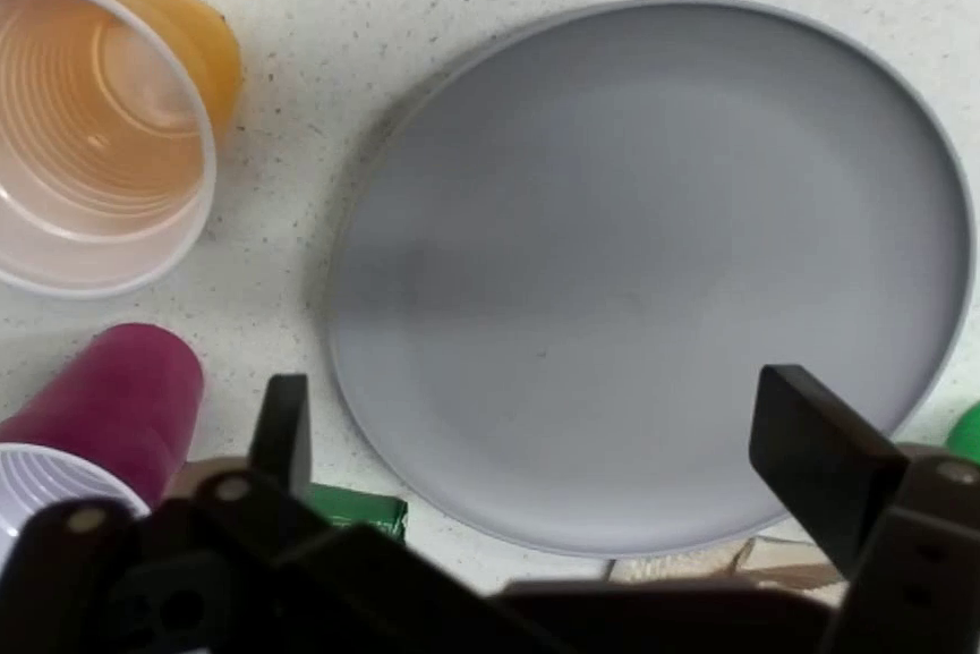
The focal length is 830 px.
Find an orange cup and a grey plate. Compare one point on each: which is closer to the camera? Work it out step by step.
Orange cup: pixel (64, 138), depth ≈ 28.3 cm
Grey plate: pixel (641, 252), depth ≈ 35.1 cm
Comparison: 28.3 < 35.1
Answer: orange cup
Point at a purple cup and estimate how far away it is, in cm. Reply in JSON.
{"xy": [120, 399], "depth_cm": 31.6}
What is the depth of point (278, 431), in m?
0.134
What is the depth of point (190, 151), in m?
0.306
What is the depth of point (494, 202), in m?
0.345
